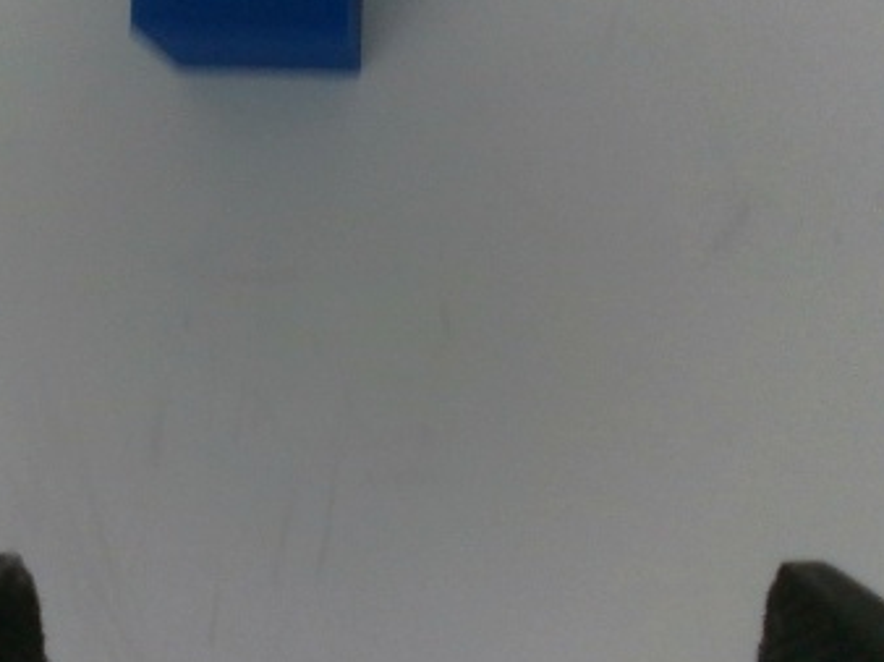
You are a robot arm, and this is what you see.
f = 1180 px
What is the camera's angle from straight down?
~3°
